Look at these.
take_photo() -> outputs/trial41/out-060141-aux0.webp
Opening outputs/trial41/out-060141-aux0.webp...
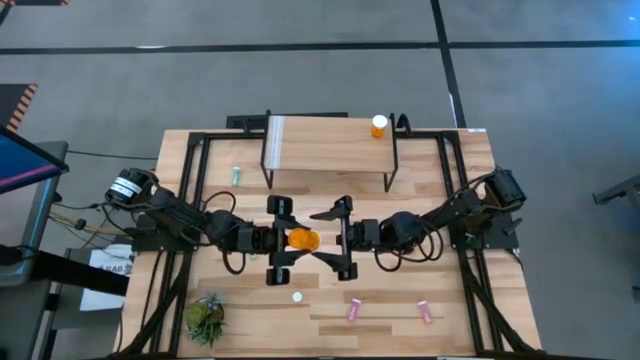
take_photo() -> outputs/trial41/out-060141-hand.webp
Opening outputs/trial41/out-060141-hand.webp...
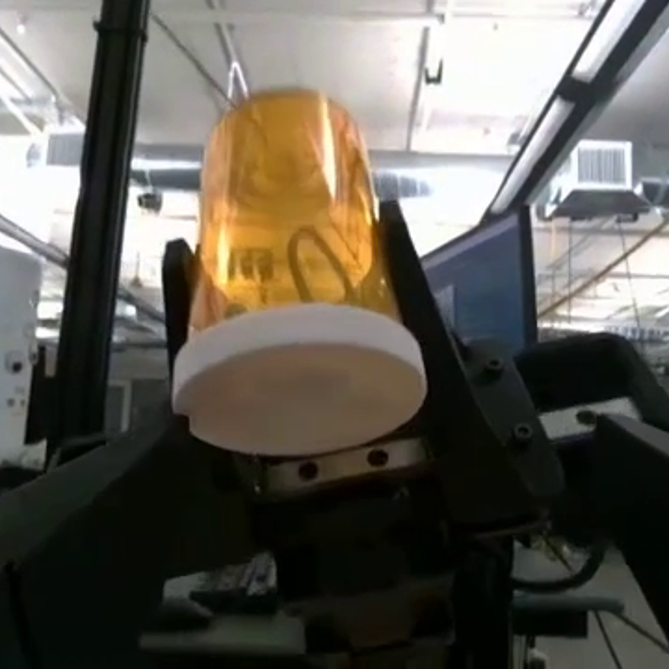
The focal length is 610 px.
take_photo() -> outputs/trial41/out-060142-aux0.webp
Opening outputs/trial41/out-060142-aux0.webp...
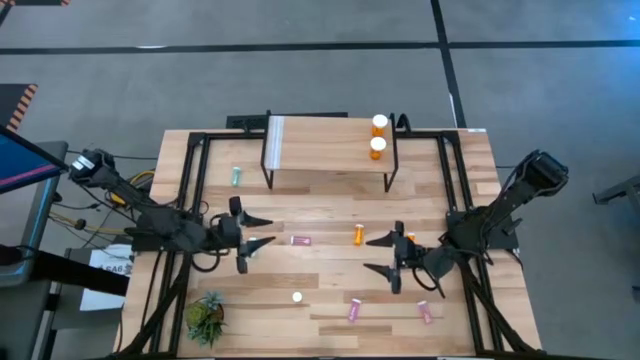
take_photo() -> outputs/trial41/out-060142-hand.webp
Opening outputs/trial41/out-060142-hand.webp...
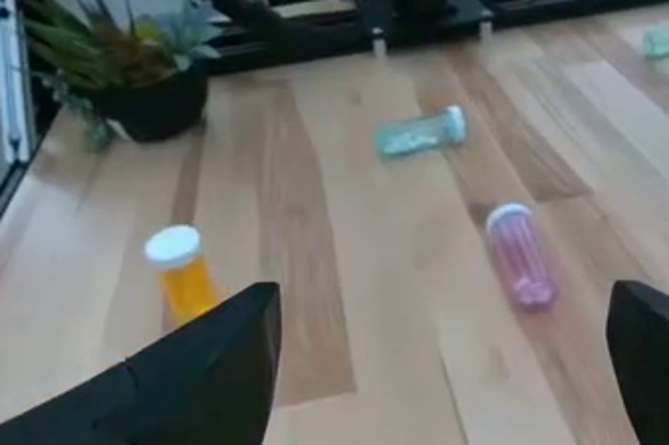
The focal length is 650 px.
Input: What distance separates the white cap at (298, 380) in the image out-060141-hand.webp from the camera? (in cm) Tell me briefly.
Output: Maybe 9.8 cm.
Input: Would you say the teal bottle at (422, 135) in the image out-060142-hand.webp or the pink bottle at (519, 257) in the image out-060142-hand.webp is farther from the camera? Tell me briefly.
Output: Farther: the teal bottle
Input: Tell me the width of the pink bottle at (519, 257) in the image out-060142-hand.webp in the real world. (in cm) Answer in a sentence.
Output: That'd be about 2.8 cm.
